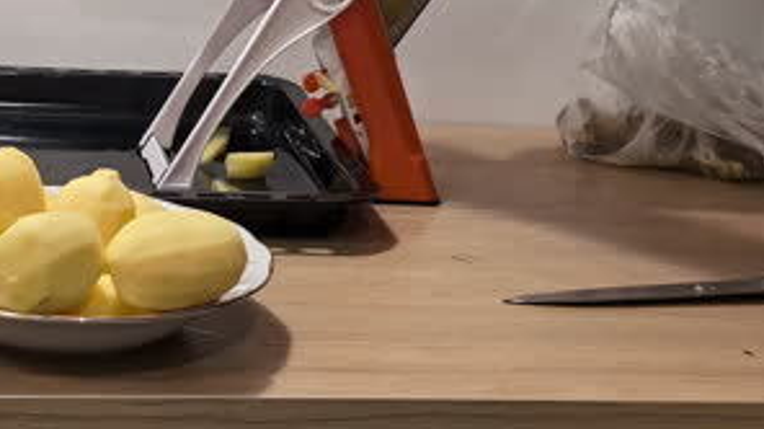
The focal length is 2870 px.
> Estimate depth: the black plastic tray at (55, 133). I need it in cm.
Depth: 210.4 cm.
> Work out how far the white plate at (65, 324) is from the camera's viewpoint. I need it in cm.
It's roughly 162.4 cm from the lens.
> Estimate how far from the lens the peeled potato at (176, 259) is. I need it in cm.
About 163.1 cm from the camera.
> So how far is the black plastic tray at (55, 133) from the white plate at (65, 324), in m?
approx 0.492 m
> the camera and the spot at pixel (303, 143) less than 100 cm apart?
nope
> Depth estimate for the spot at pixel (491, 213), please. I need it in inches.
Depth: 79.7 in.
